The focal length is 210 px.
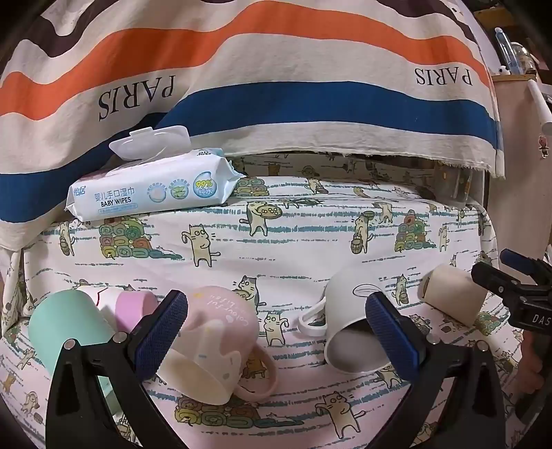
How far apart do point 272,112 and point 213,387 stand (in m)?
0.32

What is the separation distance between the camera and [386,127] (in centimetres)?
26.5

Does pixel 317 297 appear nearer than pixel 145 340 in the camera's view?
No

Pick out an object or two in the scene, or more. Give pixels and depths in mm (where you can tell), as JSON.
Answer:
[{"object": "mint cup", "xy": [65, 328]}, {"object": "baby wipes pack", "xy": [155, 187], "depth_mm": 184}, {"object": "beige handleless cup", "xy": [452, 293], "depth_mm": 219}, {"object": "pink mug", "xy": [210, 338], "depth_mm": 133}, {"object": "small pink cup", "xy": [132, 307], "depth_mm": 176}, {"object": "white mug", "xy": [348, 328]}]

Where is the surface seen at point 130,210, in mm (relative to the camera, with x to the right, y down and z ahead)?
(-153, -21, 187)

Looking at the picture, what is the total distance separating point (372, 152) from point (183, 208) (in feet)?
0.89

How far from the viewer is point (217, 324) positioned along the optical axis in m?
0.15

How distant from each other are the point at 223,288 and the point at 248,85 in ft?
0.82

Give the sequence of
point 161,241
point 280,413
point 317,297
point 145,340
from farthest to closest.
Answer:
point 317,297 > point 161,241 > point 280,413 > point 145,340

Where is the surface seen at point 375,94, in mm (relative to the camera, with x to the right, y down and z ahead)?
(151, -204, 242)

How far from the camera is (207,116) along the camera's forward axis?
0.797 feet

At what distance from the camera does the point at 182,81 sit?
22.4 cm

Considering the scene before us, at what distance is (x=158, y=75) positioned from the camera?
7.46 inches

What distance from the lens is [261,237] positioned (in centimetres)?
22.9

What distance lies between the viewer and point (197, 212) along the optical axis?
21.3 centimetres

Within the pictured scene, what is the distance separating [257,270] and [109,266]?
192 mm

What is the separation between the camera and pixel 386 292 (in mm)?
282

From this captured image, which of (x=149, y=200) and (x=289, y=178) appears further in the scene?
(x=289, y=178)
